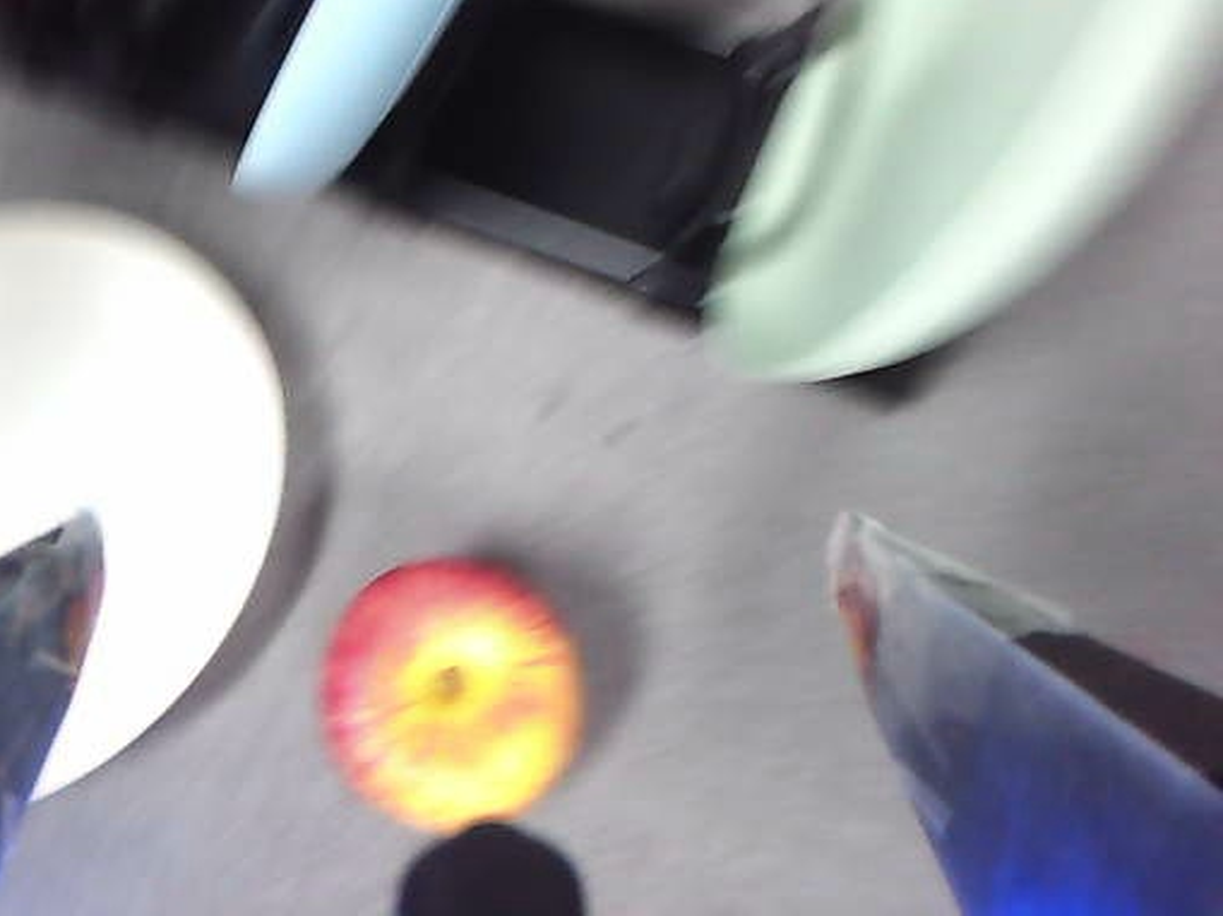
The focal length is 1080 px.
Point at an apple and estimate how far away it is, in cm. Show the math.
Position in the image: (450, 688)
Endpoints: (429, 560), (473, 821)
Apparent span = √((473 - 429)² + (821 - 560)²) = 265 px
True span ≈ 6.5 cm
Distance = focal length × true span / apparent span = 1080 × 6.5 / 265 = 26.5 cm
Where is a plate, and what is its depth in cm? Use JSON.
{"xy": [18, 369], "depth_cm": 39.0}
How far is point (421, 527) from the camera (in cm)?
35.8
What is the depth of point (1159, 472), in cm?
33.7
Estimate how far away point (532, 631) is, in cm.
28.3
